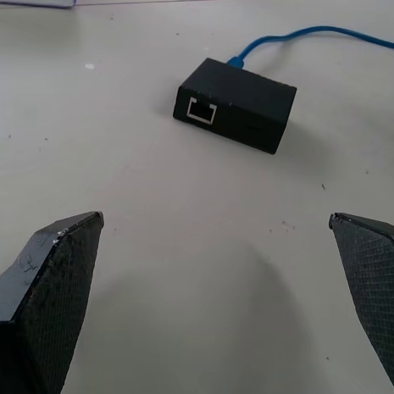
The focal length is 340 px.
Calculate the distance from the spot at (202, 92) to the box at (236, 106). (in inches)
Roughly 0.8 in in a straight line.
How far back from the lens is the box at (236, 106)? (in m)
The box at (236, 106) sits about 0.172 m away.
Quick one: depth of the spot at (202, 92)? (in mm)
The spot at (202, 92) sits about 175 mm away.
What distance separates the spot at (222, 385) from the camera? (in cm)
9.5 cm or so.
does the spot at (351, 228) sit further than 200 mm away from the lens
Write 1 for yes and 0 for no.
0
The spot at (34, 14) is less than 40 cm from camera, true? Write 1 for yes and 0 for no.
1
